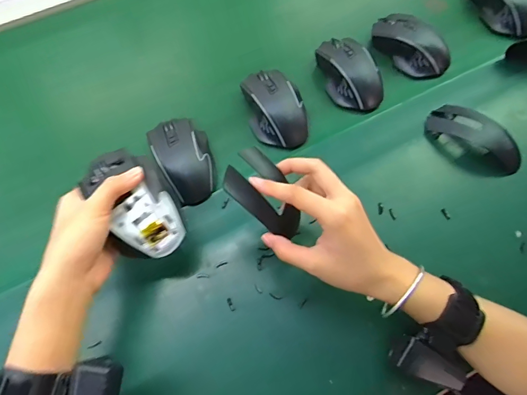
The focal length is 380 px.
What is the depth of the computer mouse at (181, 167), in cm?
45.7
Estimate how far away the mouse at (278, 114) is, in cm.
49.0
